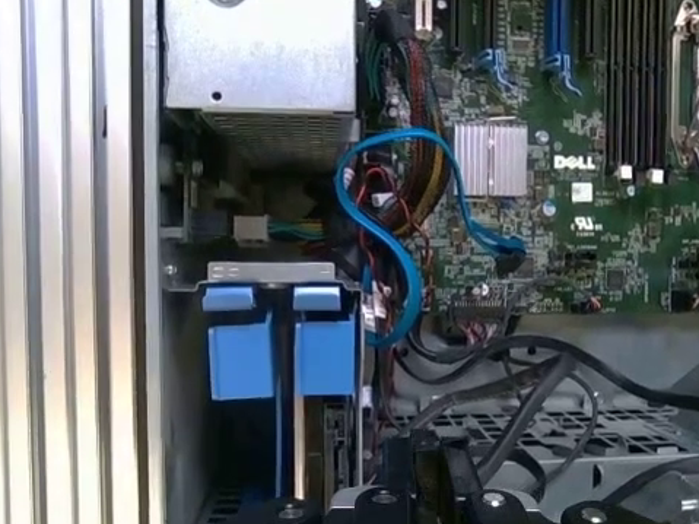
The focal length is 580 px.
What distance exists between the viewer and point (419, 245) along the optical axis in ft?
1.121

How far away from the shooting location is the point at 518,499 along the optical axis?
11.2 centimetres

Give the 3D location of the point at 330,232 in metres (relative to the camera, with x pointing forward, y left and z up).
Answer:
(0.280, 0.009, 0.014)

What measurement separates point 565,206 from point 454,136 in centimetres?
8.1

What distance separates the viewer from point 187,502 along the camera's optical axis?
236mm

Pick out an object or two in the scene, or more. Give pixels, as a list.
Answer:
- blue data cable (412,286)

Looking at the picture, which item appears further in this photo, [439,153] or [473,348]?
[473,348]

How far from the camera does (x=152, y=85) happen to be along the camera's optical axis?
188mm

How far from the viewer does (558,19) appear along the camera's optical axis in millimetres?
338

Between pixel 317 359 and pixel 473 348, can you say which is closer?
pixel 317 359

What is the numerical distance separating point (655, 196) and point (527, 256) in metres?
0.091

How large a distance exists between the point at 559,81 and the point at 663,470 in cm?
22.5

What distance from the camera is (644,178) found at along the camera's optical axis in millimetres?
333

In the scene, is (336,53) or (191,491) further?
(191,491)

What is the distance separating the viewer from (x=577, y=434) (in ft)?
0.991

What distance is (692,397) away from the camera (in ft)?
0.950

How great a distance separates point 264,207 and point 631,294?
0.755 feet

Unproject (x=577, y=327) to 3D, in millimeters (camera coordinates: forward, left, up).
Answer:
(361, -145, -42)
